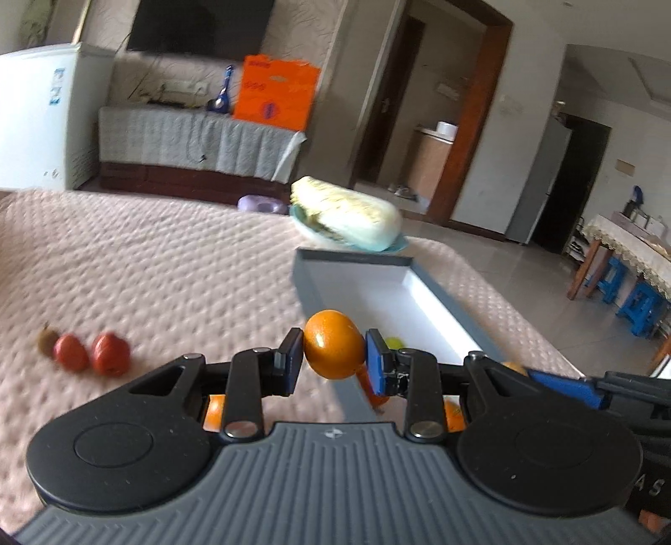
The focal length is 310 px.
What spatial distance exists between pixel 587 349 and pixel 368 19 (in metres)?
2.71

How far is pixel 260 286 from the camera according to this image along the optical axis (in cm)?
36.0

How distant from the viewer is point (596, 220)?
1.86m

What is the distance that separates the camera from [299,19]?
1.61 m

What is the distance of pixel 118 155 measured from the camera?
4.642ft

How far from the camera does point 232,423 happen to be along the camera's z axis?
0.06 metres

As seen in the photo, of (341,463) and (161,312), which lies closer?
(341,463)

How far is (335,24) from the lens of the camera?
168.1 centimetres

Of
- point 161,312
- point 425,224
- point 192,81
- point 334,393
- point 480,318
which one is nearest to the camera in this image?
point 334,393

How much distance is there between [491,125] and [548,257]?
1.97 metres

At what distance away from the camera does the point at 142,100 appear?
1598mm

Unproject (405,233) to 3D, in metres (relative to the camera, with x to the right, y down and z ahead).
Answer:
(0.555, -0.224, 2.391)

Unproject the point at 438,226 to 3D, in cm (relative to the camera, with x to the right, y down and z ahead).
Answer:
(96.8, -33.9, 279.3)

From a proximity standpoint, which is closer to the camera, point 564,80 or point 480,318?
point 480,318

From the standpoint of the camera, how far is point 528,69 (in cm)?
203.7

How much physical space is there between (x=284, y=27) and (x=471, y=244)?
2.32 metres

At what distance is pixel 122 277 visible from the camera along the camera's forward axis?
0.956ft

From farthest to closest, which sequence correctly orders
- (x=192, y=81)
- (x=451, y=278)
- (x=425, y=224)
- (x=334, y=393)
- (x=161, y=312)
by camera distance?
(x=425, y=224), (x=192, y=81), (x=451, y=278), (x=161, y=312), (x=334, y=393)

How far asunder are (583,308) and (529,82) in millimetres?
2122

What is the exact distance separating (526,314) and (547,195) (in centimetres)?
202.8

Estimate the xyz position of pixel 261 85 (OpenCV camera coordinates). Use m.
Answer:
(-0.390, -0.950, 1.454)

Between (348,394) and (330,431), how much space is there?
0.18 metres

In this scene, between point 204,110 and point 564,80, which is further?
point 564,80
